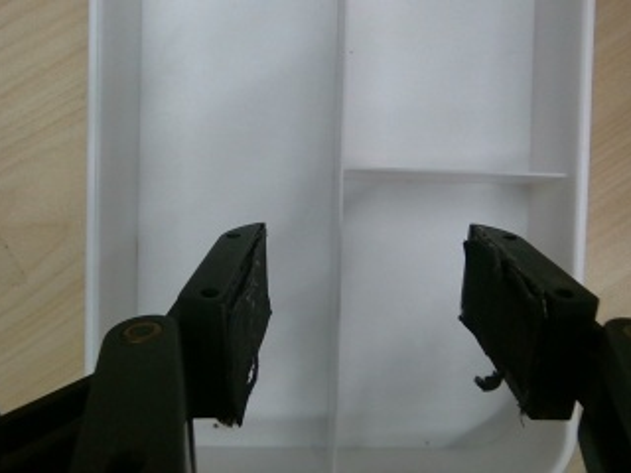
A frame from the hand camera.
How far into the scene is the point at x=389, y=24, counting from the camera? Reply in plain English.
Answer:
Depth: 16 cm.
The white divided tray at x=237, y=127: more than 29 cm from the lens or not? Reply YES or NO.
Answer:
NO.
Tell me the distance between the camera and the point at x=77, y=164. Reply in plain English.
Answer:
About 16 cm.
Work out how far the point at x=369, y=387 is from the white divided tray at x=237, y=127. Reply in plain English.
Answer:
About 11 cm, straight-line.
